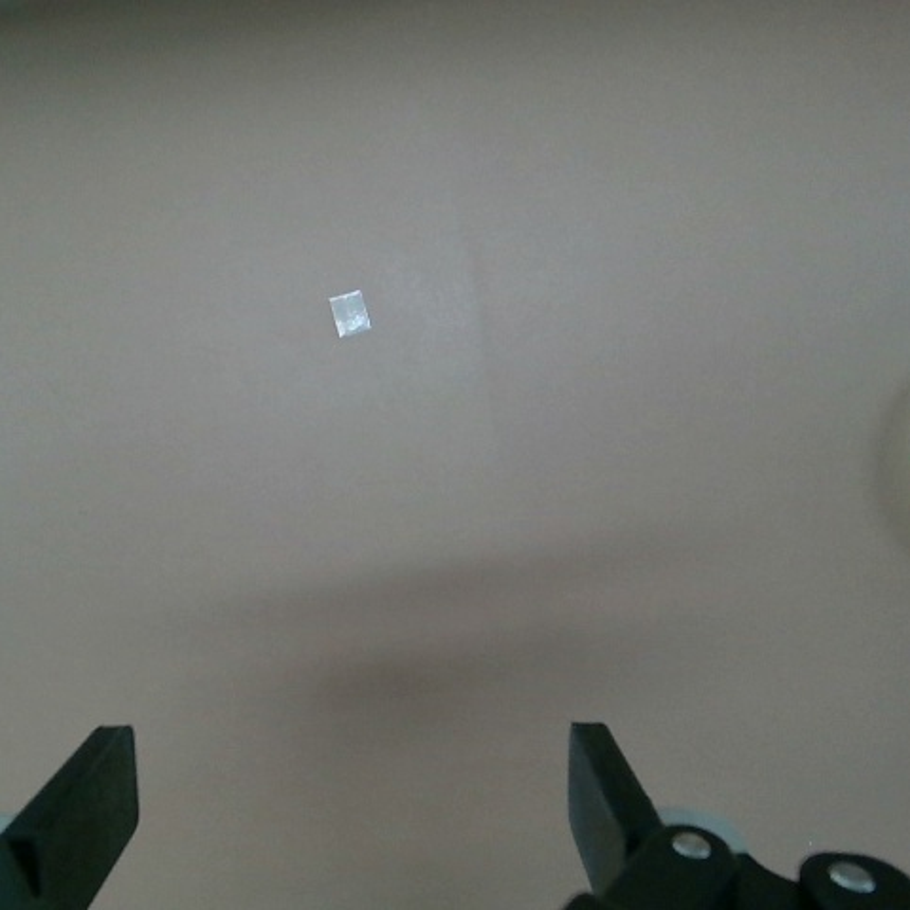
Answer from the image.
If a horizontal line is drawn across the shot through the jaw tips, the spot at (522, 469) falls above it.
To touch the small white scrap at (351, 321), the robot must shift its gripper 2.4cm left, 13.2cm up and 38.6cm forward.
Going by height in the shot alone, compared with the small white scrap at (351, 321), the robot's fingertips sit lower.
